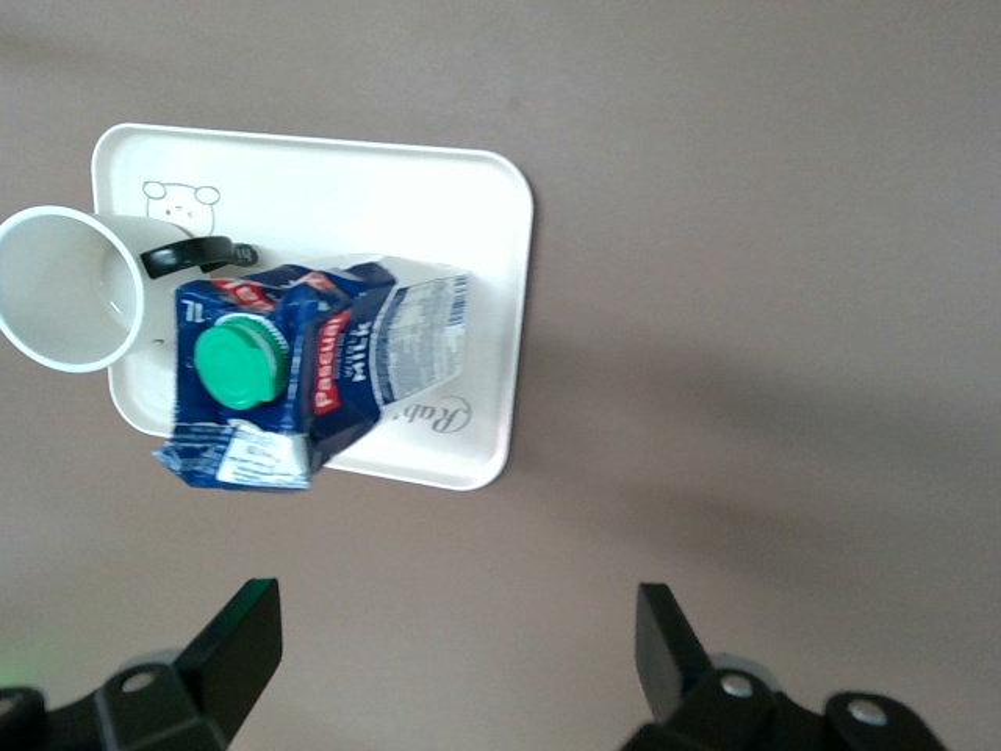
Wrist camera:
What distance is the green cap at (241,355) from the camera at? That's 20.8 centimeters.
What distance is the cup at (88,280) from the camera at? That's 41.1 centimeters.
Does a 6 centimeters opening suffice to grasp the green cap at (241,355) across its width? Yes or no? yes
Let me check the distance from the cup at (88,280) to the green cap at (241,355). Straight line: 28.8 centimeters.
